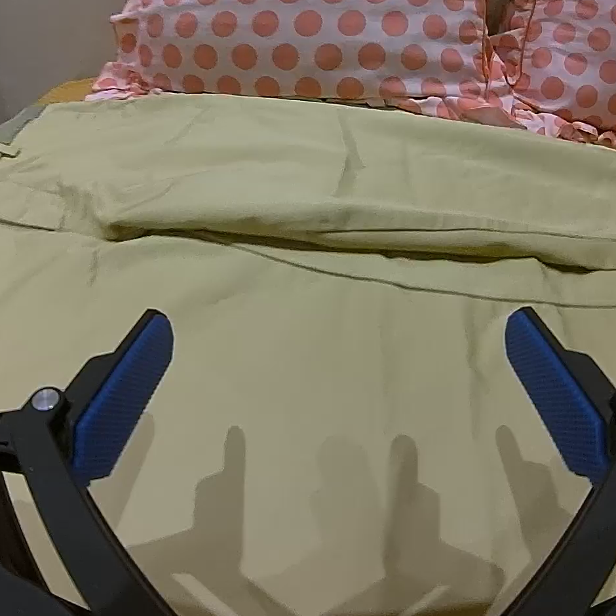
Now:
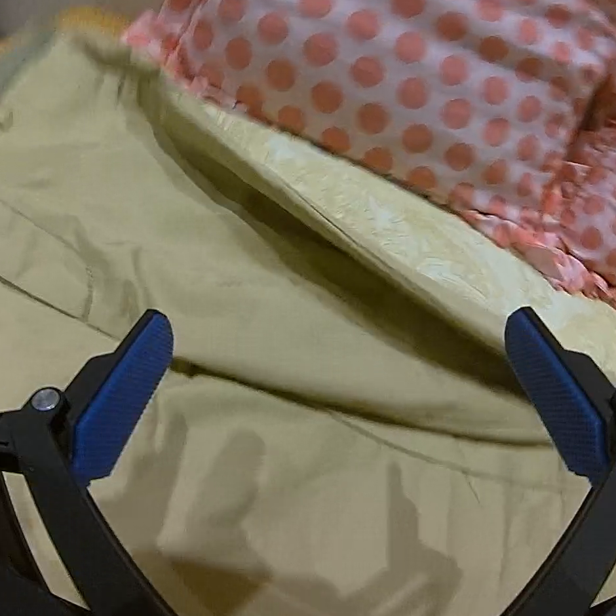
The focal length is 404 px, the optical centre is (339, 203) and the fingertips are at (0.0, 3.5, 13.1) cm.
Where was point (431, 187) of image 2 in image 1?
[362, 93]
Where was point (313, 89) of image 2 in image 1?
[232, 56]
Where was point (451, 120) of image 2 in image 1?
[349, 30]
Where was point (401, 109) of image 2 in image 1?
[303, 40]
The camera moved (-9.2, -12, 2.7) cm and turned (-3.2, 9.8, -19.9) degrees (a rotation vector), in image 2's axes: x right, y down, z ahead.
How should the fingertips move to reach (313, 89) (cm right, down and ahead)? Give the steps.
Same point in image 1: (232, 56)
Lens distortion: too large to triangulate
Depth: about 34.1 cm
Right of the camera: about -2.3 cm
Down from the camera: about -10.0 cm
Offset = (right, down, depth) - fingertips = (-2.3, -10.0, 34.1) - (0.0, 3.5, 13.1) = (-2.3, -13.5, 21.0) cm
Would closing now pinch that exact spot? no
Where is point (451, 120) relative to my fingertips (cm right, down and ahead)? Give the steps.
Same point in image 1: (349, 30)
Lens distortion: too large to triangulate
Depth: about 35.0 cm
Right of the camera: about 10.1 cm
Down from the camera: about -7.6 cm
Offset = (right, down, depth) - fingertips = (10.1, -7.6, 35.0) - (0.0, 3.5, 13.1) = (10.1, -11.1, 21.9) cm
Would closing now pinch that exact spot? no
